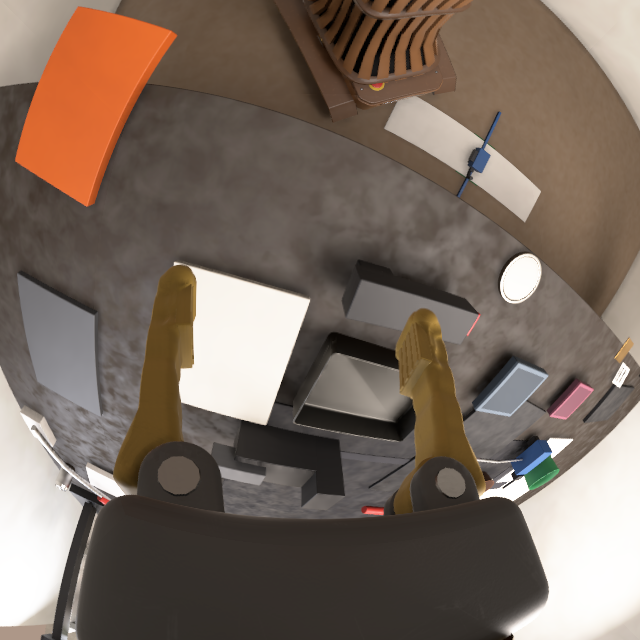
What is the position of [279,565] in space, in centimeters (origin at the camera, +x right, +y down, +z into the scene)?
(-0.6, 3.5, 3.0)

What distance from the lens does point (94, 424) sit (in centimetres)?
59.4

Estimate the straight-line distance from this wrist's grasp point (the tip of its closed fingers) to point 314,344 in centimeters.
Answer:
32.7

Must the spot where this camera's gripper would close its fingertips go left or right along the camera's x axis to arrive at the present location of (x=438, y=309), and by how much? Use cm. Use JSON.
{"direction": "right", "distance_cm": 15.7}

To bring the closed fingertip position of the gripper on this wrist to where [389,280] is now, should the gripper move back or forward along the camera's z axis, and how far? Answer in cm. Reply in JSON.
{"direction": "forward", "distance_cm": 20.5}

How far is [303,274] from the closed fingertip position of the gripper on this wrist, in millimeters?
263

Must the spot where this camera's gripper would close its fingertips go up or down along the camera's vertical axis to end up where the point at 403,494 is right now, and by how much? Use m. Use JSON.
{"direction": "down", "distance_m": 0.052}

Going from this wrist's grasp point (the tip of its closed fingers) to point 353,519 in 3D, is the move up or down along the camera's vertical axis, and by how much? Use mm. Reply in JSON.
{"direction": "down", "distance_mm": 39}

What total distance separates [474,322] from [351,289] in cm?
18.0

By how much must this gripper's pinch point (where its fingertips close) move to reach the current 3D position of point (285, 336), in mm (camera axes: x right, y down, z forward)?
(-44, 29, 290)

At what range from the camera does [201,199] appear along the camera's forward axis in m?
0.32

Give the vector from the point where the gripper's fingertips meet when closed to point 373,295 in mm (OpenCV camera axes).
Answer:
(69, -24, 193)

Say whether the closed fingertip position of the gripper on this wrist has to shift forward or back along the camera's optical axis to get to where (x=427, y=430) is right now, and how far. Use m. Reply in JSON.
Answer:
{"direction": "back", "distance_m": 0.049}

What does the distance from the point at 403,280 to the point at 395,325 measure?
59 mm

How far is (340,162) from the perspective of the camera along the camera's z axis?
0.31 metres

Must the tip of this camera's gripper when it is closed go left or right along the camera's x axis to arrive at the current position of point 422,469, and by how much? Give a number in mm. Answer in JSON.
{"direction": "right", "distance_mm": 33}

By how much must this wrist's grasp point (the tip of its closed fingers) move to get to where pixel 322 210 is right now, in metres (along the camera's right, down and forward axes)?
(0.011, -0.133, 0.208)

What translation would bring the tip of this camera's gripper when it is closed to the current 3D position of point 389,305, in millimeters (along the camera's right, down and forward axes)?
(90, -13, 202)

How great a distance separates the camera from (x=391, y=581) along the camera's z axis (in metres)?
0.03
